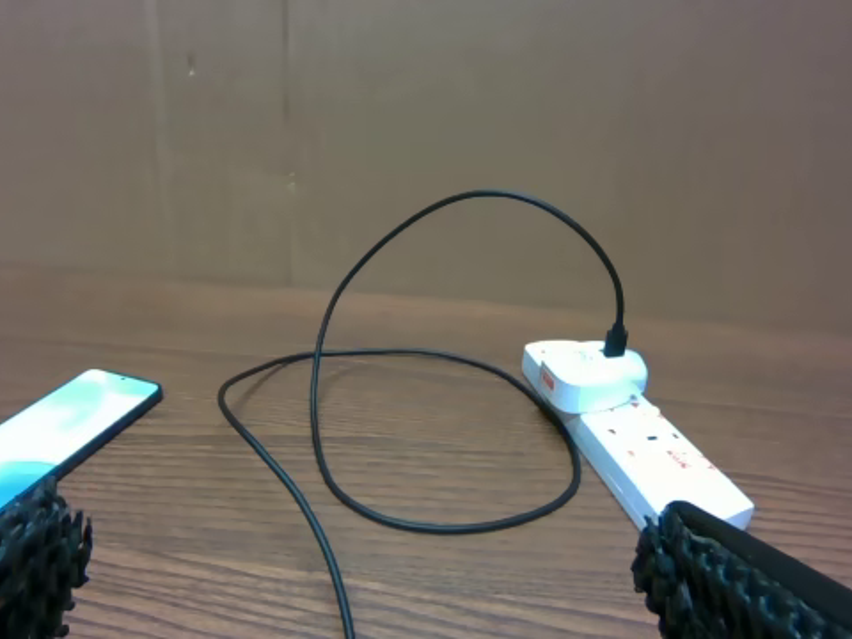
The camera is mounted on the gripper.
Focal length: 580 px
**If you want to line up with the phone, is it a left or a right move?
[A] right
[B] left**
[B]

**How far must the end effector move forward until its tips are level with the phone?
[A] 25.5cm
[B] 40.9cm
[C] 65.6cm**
[A]

